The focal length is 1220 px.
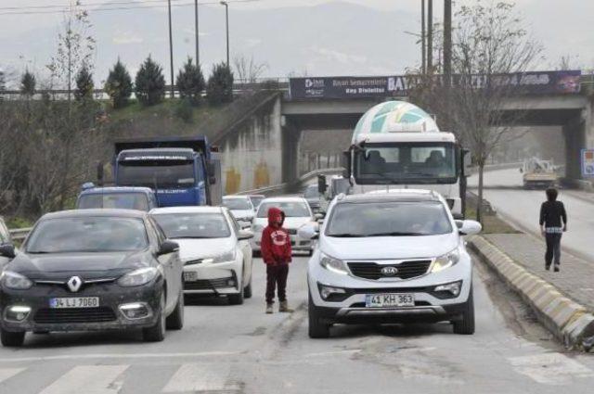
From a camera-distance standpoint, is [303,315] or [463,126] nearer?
[303,315]

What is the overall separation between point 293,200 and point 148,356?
2213 cm

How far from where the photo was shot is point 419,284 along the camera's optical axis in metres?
13.6

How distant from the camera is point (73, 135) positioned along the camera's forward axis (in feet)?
132

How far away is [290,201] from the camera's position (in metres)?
34.6

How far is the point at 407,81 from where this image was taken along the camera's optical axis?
6122 cm

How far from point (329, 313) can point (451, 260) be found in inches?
59.9

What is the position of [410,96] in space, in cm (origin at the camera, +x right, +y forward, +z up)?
(538, 5772, 475)

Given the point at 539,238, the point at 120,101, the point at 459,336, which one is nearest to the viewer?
the point at 459,336

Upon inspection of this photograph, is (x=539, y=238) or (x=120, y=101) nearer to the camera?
(x=539, y=238)

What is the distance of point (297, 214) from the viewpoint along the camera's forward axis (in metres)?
33.7

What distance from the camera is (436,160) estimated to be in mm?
26797

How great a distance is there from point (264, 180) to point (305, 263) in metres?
47.1

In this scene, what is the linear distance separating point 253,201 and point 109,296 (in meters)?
40.7

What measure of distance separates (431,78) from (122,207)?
29.7m

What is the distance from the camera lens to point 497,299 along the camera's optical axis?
19.4 metres

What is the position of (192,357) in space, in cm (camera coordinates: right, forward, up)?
(-106, 1243, -164)

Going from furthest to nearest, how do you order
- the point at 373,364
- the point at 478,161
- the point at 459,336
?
the point at 478,161, the point at 459,336, the point at 373,364

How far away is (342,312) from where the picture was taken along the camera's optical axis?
13.7 meters

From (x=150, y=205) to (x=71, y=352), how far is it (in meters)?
13.5

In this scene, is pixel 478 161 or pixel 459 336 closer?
pixel 459 336

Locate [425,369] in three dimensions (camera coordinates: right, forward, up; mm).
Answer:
(1155, 10953, -1551)

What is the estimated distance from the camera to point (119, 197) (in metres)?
26.2
